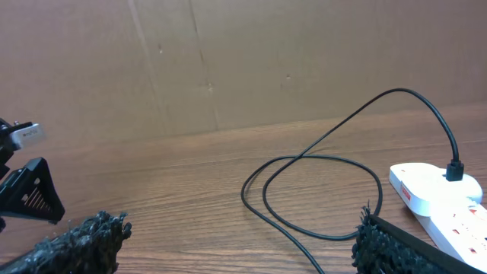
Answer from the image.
The connector seen at (455,166) has a depth from the camera of 26.4 cm.
To center on the connector seen at (455,166), the arm must translate right.
